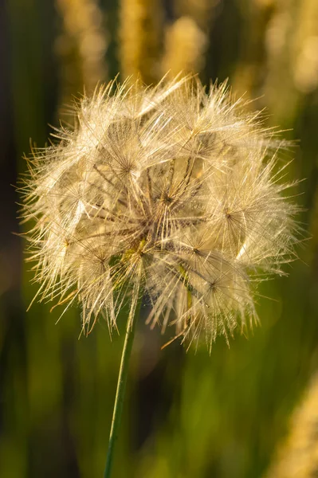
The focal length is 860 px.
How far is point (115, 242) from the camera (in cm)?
23.0
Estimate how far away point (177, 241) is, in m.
0.226
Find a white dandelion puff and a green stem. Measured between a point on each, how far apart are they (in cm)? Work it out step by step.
White dandelion puff: at (159, 209), depth ~ 23.1 cm
Green stem: at (121, 388), depth ~ 21.1 cm
Offset in the image plane ~ 4.6 cm
Depth offset = 23.1 - 21.1 = 2.0 cm
Distance = sqrt(offset in the image plane**2 + depth offset**2) = sqrt(4.6**2 + 2.0**2) = 5.0 cm
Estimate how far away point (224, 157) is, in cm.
25.1
